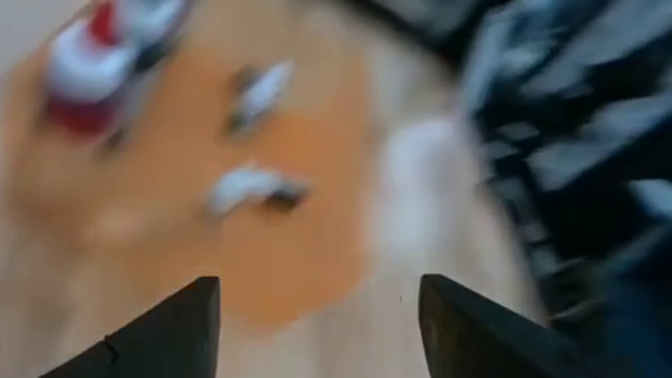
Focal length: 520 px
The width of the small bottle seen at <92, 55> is 1.3 inches.
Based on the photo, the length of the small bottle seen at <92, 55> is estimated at 2.1 inches.
